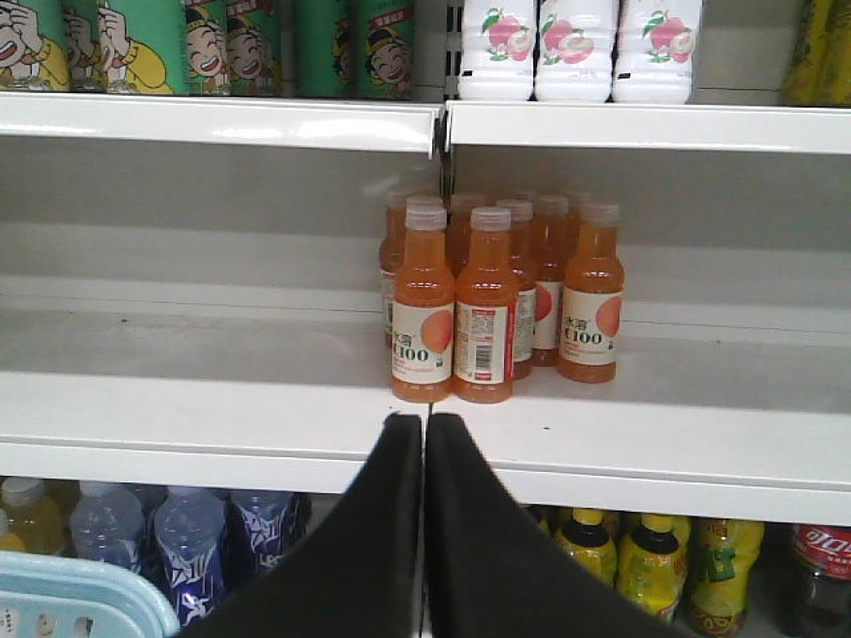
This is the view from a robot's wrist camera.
- Is the basket near [67, 597] less than 20in from where the fingers end? (Y/N)
- Y
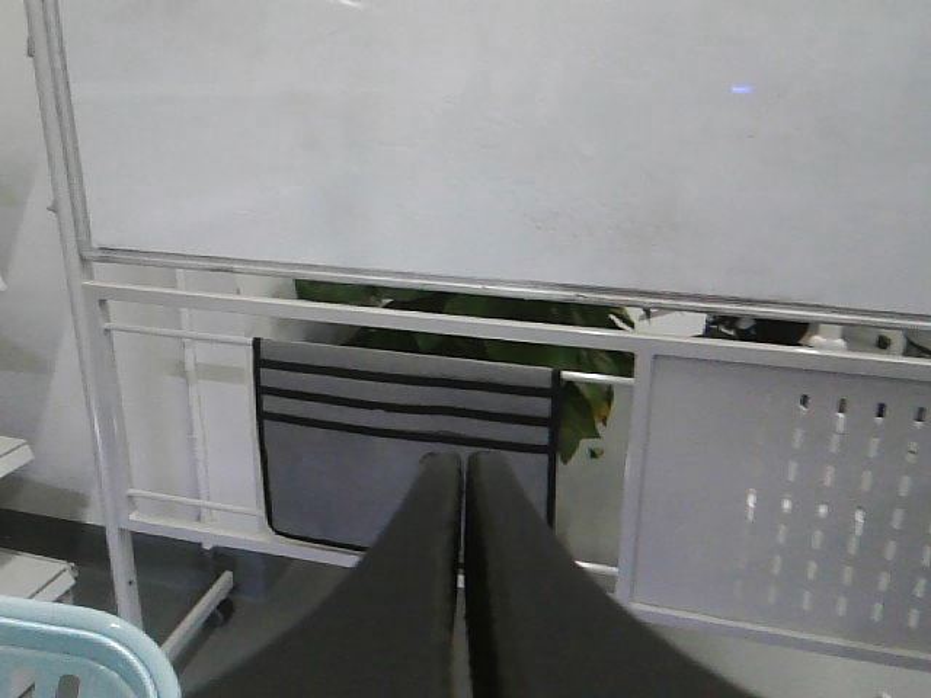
- Is the basket near [63, 650] less than 5.9in from where the fingers end? (Y/N)
- N
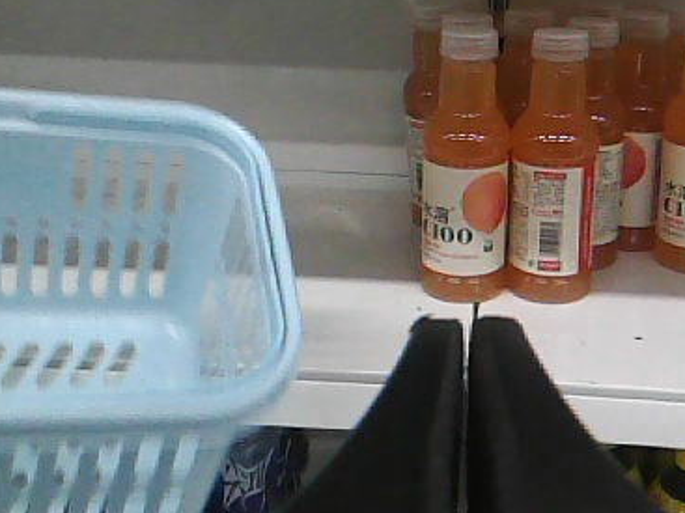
- Is the basket near [84, 305] less than 23in from where the fingers end? (Y/N)
- Y
